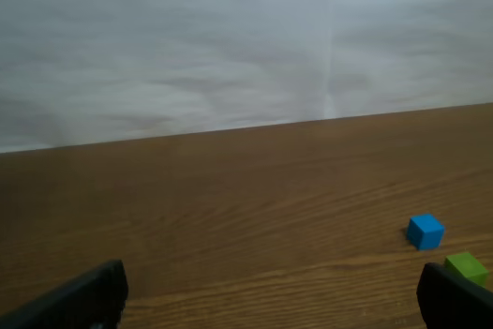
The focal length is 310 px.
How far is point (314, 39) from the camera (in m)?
0.588
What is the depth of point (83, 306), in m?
0.078
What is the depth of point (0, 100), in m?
0.533
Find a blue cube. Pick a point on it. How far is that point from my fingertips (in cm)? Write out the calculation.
Where the fingertips would meet: pixel (269, 281), depth ≈ 9.6 cm
Blue cube: pixel (425, 231), depth ≈ 32.5 cm
Forward = object depth - fingertip depth = 32.5 - 9.6 = 22.9 cm
Right of the fingertips ≈ 16.8 cm
Down from the fingertips ≈ 3.0 cm
Straight-line distance = √(forward² + right² + down²) = √(22.9² + 16.8² + 3.0²) = 28.6 cm
